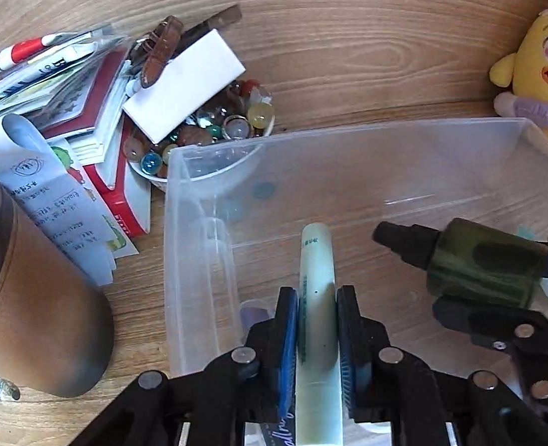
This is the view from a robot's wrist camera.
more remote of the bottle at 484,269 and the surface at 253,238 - the surface at 253,238
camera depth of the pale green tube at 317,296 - 117 mm
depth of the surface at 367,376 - 71 mm
